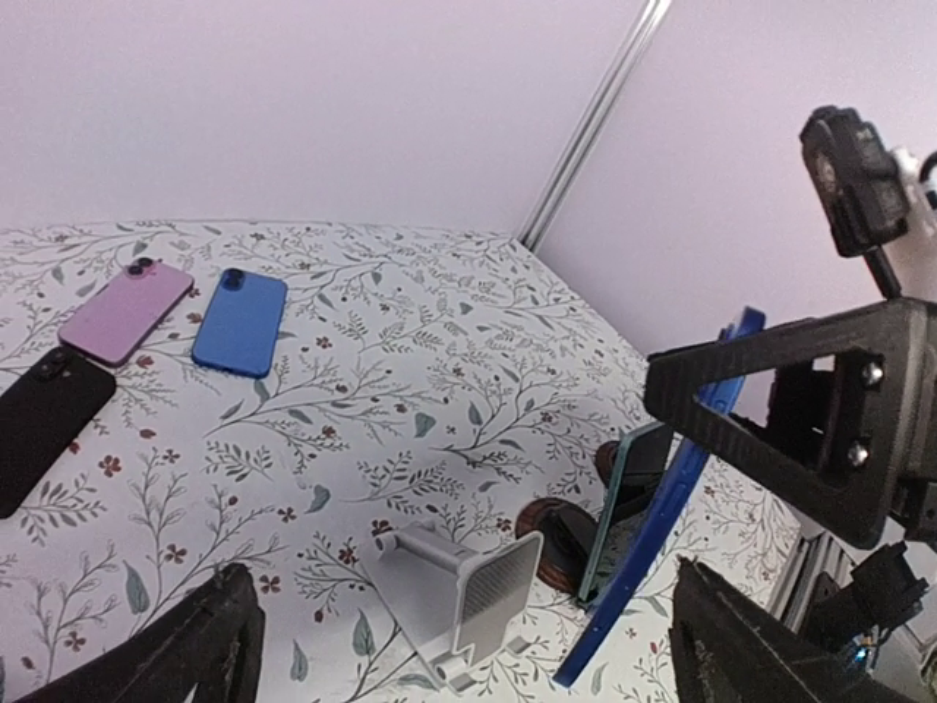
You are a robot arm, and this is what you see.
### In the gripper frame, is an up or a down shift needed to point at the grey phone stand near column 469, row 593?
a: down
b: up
a

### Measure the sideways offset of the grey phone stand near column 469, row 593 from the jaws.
0.2cm to the right.

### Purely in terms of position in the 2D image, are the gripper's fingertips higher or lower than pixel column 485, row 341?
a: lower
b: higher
a

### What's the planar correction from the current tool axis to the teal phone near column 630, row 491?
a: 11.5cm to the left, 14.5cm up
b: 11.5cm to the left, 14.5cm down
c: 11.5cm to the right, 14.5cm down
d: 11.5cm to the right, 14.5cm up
c

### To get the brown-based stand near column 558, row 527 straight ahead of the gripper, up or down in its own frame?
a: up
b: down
b

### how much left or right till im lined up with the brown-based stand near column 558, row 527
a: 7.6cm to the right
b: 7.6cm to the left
a

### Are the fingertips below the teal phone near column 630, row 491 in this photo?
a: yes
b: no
a

